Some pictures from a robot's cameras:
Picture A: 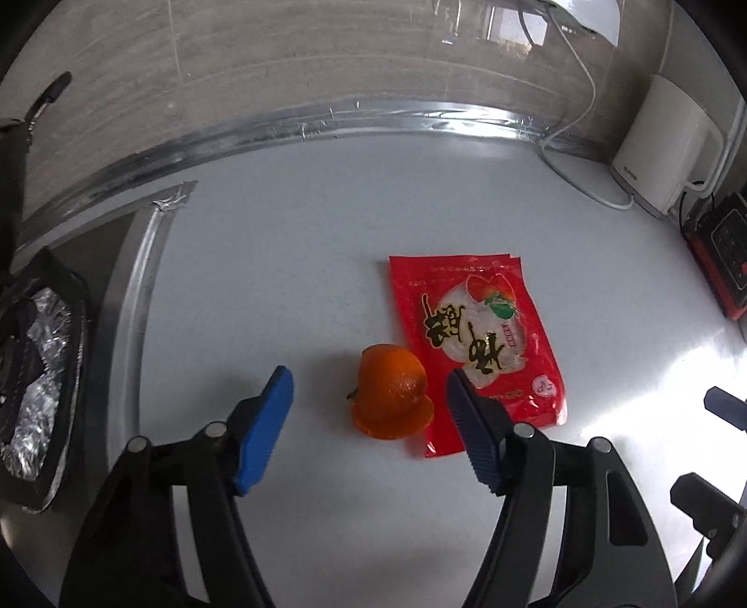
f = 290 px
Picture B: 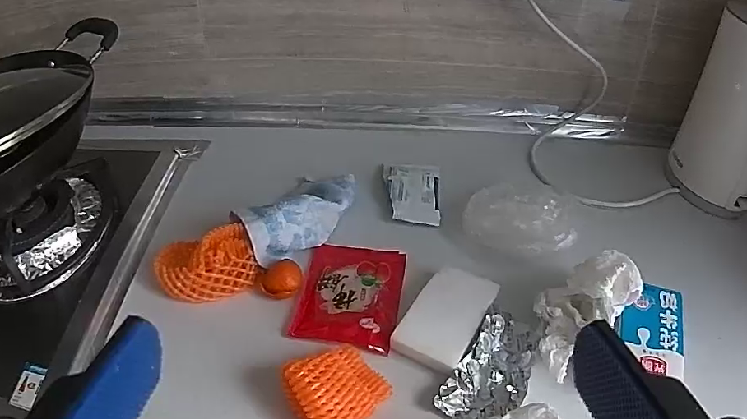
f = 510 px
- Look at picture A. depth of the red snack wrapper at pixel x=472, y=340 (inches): 5.7
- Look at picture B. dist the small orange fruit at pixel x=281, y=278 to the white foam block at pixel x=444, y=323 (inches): 6.0
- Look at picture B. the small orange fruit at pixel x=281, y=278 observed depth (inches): 17.8
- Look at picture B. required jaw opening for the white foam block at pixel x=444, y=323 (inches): 2.4
